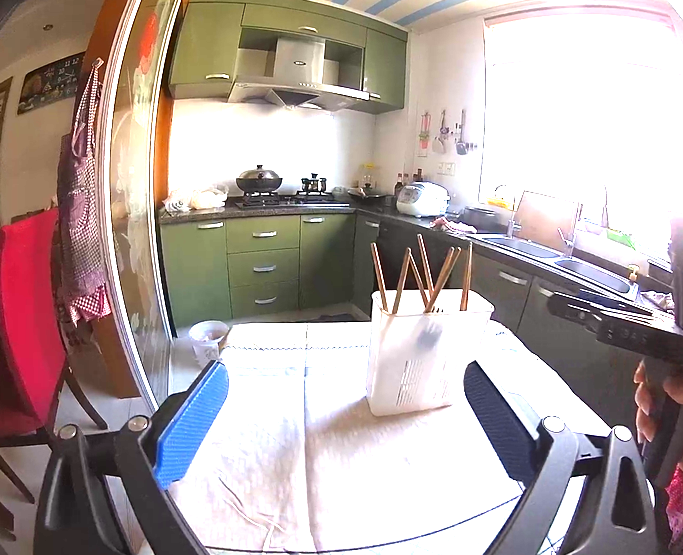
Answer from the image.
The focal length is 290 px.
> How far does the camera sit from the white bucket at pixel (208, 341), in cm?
~148 cm
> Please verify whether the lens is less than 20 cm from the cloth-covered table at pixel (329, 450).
no
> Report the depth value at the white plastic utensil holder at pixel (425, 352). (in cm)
~31 cm
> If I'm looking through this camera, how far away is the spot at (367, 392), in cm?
~38 cm
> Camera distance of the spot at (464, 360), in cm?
~33 cm
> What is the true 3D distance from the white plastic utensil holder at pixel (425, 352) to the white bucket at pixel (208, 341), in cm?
~147 cm
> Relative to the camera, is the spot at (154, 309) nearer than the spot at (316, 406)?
no
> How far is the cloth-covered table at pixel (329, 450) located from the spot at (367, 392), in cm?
~11 cm
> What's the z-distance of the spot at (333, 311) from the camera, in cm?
~214 cm
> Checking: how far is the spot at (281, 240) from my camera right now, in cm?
~177 cm
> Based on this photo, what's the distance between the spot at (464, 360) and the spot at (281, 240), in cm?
~157 cm
